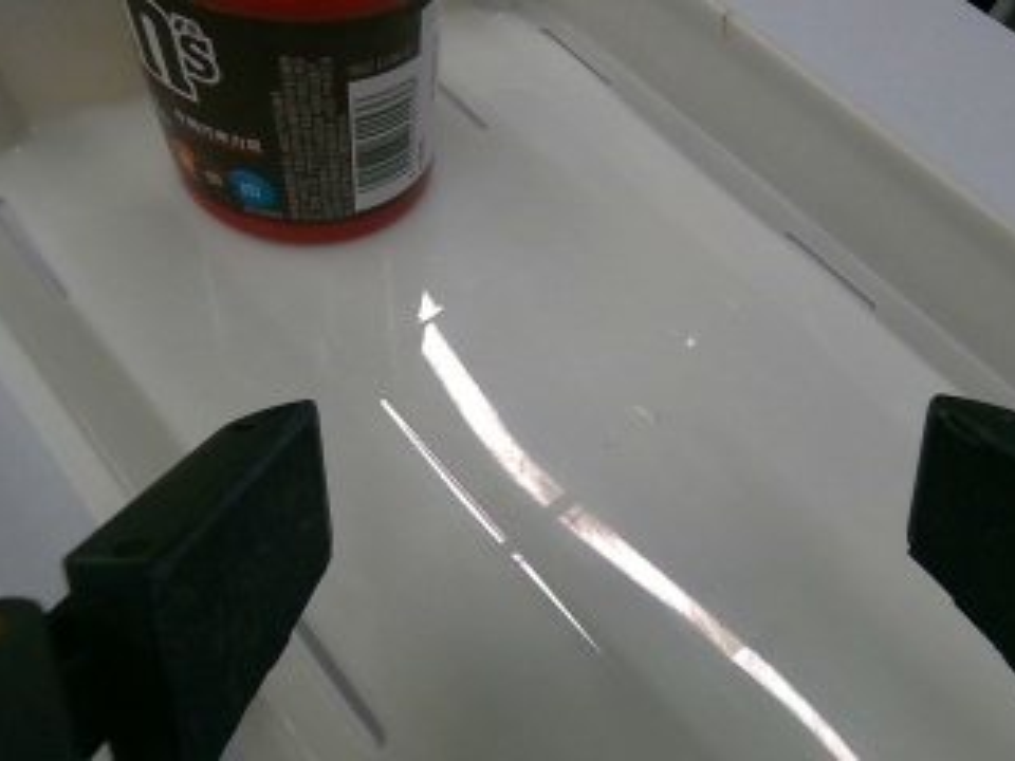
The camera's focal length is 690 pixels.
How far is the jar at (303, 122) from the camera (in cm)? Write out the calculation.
Real size: about 5.8 cm
Edge pixels: (160, 122), (429, 122)
Size in pixels = 429 - 160 = 269 px
Depth = focal length * real size / size in pixels = 690 * 5.8 / 269 = 14.9 cm
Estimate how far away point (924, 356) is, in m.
0.20
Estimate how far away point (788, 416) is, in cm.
17.9
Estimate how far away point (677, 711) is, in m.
0.13
